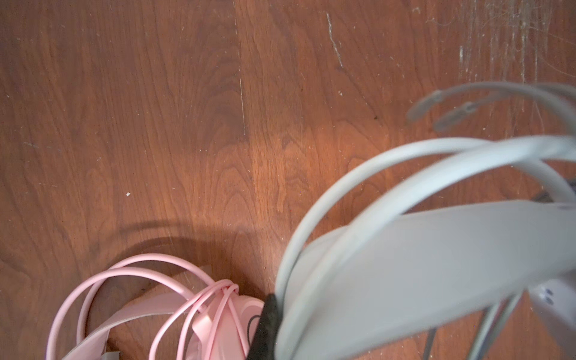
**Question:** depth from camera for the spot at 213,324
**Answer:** Around 14.9 cm.

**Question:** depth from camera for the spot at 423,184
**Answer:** Around 5.4 cm.

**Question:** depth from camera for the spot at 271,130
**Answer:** Around 21.1 cm.

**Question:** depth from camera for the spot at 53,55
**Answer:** Around 19.1 cm.

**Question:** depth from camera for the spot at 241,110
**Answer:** Around 20.8 cm.

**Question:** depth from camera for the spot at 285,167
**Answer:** Around 21.5 cm.

